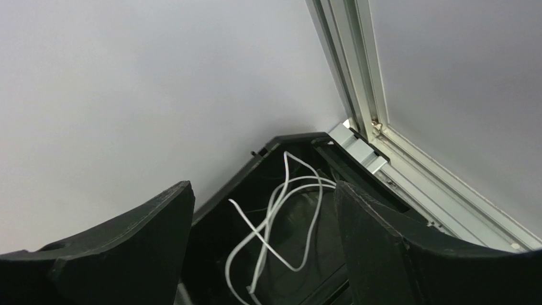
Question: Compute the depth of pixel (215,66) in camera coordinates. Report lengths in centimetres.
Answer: 21.6 centimetres

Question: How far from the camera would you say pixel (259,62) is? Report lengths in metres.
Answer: 0.237 metres

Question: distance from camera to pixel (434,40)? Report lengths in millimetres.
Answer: 189 millimetres

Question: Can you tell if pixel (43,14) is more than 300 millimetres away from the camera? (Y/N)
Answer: N

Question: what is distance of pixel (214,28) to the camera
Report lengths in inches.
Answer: 7.8 inches

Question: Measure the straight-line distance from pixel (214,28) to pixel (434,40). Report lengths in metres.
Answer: 0.137 metres

